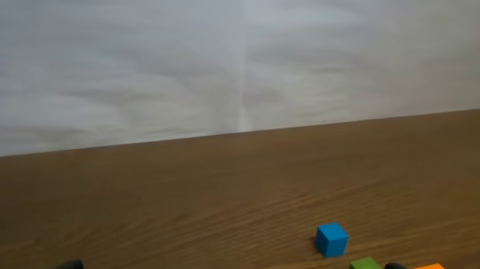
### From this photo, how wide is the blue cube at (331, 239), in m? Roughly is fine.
0.03

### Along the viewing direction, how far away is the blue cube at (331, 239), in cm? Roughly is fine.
35

